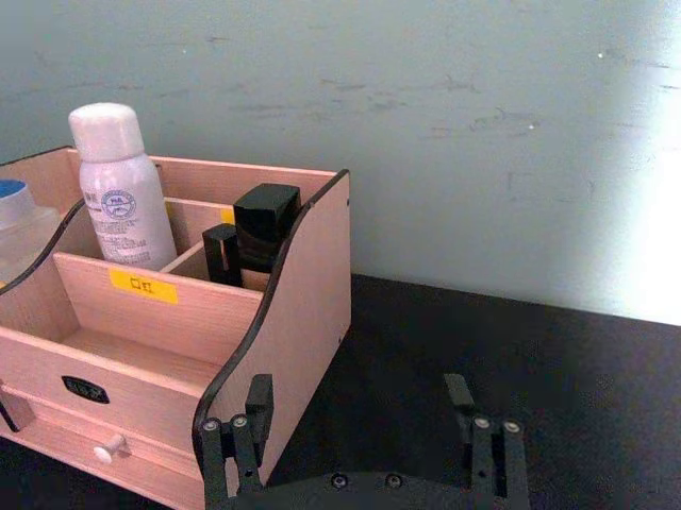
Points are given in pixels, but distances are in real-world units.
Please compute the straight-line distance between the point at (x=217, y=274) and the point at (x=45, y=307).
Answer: 0.119 m
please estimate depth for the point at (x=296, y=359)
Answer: 0.256 m
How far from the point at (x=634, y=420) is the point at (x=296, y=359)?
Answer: 0.224 m
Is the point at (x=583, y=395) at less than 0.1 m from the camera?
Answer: no
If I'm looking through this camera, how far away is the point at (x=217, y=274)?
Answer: 0.258 m
